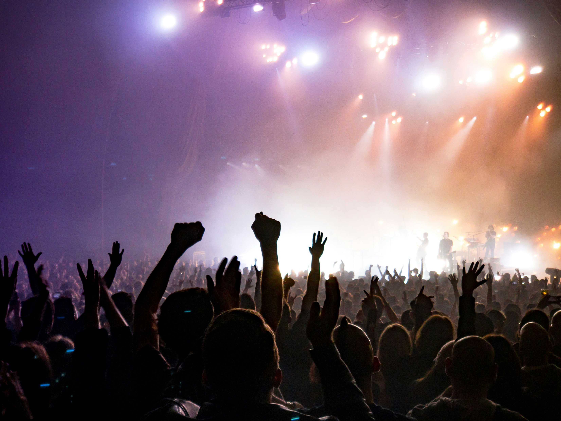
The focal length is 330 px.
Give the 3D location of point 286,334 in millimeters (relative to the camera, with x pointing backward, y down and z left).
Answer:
(-3193, 1213, -61)

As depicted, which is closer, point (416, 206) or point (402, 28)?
point (402, 28)

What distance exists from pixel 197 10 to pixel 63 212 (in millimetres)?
14674

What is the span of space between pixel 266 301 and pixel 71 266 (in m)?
16.5

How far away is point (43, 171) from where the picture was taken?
750 inches

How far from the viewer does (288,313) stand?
11.9 feet

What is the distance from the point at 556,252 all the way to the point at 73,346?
2853cm

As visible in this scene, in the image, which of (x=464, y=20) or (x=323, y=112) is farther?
(x=323, y=112)

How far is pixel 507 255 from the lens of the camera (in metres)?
23.7

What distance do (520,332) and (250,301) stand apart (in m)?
2.91

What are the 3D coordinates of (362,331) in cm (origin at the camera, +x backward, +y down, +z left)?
(-199, 73, -50)

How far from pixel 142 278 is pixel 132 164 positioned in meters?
12.4

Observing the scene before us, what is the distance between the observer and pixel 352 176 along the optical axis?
28.0 metres

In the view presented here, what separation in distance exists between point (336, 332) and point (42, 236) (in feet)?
76.7

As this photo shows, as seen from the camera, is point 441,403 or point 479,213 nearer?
point 441,403

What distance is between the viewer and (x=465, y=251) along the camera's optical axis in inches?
947

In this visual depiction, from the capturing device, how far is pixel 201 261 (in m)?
24.7

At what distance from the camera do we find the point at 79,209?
2123cm

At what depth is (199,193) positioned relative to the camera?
2536 cm

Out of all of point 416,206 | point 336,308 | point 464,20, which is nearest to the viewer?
point 336,308

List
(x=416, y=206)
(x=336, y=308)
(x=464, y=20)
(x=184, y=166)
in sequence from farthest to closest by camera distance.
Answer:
(x=416, y=206)
(x=184, y=166)
(x=464, y=20)
(x=336, y=308)

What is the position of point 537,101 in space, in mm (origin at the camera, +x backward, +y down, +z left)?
(-19901, -6435, -15274)

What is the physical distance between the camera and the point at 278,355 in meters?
1.29
